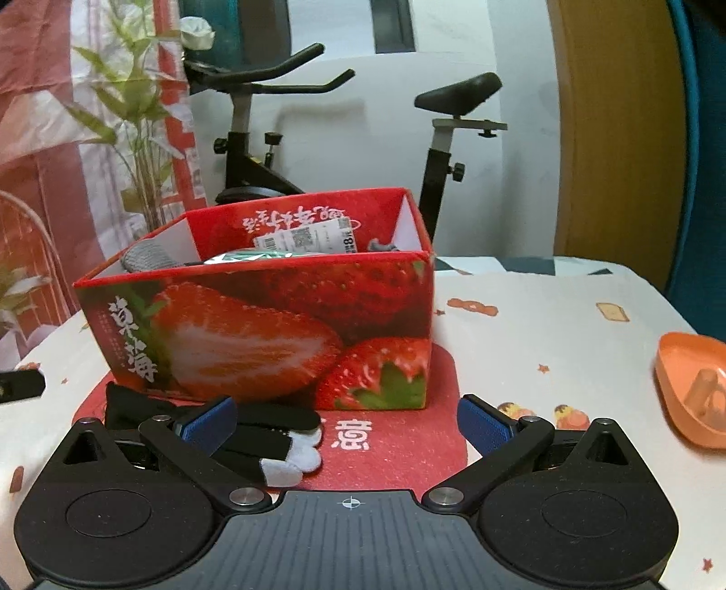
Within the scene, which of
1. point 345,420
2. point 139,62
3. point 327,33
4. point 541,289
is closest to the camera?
point 345,420

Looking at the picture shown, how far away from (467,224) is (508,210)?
18.6 centimetres

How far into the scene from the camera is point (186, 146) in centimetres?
75.1

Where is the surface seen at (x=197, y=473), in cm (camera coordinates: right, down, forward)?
(-3.2, 3.3, 6.2)

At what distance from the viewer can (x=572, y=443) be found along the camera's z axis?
7.4 centimetres

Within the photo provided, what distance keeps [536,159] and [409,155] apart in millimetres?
493

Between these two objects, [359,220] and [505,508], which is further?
[359,220]

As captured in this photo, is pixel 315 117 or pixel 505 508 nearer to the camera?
pixel 505 508

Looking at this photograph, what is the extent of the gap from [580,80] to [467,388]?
58.6 centimetres

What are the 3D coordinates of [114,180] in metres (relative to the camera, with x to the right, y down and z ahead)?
(-0.497, -0.291, 0.548)

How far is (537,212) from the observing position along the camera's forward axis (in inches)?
28.75

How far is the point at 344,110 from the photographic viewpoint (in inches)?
40.68

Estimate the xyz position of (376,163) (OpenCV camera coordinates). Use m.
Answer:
(0.099, -0.546, 1.110)

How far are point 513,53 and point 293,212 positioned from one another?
2.852ft

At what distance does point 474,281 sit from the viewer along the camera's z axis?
43.5 cm

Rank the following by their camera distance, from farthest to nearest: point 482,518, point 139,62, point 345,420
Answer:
point 139,62 → point 345,420 → point 482,518

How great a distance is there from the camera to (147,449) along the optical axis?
74 mm

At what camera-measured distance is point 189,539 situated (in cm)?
4.1

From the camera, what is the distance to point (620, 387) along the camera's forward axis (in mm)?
229

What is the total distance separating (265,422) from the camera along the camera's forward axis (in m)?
0.231

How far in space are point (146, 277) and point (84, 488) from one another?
0.206 metres

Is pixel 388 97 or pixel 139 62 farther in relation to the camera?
pixel 388 97

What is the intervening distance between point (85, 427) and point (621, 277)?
0.610 m
